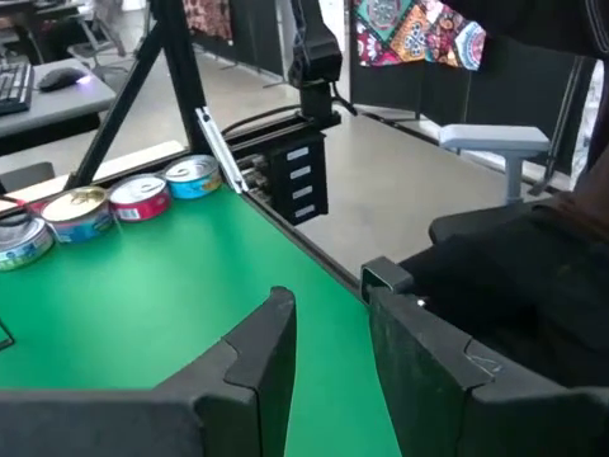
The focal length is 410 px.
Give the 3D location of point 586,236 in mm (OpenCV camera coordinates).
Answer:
(417, 12, 610)

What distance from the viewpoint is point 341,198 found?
2.10 metres

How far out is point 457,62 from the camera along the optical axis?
219.4 centimetres

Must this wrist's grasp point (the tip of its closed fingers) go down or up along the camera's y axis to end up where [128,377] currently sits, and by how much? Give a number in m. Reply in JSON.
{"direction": "down", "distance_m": 0.114}

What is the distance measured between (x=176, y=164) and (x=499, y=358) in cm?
64.5

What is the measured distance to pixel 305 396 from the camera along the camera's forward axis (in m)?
0.34

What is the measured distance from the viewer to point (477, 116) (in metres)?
2.29

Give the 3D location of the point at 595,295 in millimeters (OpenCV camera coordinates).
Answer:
(381, 87, 539)

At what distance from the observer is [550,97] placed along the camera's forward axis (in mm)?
1902

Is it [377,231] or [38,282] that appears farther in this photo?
[377,231]

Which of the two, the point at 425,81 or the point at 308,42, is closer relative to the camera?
the point at 308,42

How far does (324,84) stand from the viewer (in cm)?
75.7

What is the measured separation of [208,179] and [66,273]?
0.23m

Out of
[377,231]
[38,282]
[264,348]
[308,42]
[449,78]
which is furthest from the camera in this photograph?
[449,78]

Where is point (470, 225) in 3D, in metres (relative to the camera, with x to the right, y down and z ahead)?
(0.335, -0.006, 0.839)

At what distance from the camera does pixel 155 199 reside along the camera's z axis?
58.2 centimetres

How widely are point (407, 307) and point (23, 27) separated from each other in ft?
12.93

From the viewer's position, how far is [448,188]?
6.904ft

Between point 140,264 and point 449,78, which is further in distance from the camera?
point 449,78

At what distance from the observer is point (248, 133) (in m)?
0.77

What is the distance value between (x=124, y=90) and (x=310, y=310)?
41.4 centimetres

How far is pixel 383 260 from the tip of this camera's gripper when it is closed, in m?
0.28

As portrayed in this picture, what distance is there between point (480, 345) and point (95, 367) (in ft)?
1.29

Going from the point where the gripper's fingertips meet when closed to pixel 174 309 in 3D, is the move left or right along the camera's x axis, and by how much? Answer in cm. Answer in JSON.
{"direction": "left", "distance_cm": 14.6}

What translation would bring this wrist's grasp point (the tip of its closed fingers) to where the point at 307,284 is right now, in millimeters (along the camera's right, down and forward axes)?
(-5, 41, 334)

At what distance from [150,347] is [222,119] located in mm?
2947

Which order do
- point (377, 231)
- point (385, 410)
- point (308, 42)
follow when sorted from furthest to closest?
1. point (377, 231)
2. point (308, 42)
3. point (385, 410)
